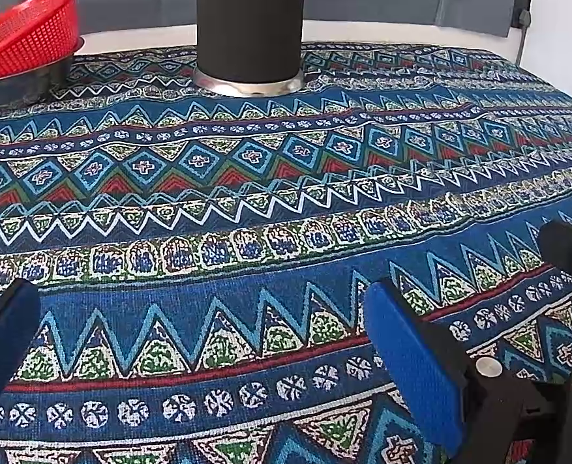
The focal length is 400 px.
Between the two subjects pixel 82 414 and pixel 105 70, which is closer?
pixel 82 414

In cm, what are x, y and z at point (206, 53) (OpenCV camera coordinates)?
(-7.1, -16.8, 34.7)

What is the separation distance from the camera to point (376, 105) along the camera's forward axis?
14.57 inches

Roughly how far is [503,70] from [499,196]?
1.255ft

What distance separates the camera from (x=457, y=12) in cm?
69.5

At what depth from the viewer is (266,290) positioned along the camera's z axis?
18.8 centimetres

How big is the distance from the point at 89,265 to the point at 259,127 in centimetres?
18.1

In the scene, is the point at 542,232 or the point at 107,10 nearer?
the point at 542,232

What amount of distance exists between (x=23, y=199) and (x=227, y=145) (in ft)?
0.480

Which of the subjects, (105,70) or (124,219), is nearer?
(124,219)

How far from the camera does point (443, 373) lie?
7.7 cm

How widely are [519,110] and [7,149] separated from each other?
1.771 ft

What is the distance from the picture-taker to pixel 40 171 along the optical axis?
0.234 metres

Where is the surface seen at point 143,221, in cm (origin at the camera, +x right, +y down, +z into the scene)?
(-7.9, -0.5, 21.3)

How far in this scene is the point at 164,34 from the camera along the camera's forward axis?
21.04 inches

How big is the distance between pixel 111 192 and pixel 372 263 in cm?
15.5

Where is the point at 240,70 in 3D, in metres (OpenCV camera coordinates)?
(-0.038, -0.147, 0.345)

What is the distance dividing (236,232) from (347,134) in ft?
0.483

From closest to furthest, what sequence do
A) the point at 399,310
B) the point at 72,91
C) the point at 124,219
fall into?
the point at 399,310 → the point at 124,219 → the point at 72,91

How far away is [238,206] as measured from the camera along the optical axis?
0.233 m

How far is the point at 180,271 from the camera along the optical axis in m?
0.188

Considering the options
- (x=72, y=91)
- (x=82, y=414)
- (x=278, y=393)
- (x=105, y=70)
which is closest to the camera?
(x=82, y=414)

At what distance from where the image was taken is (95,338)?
0.152 m
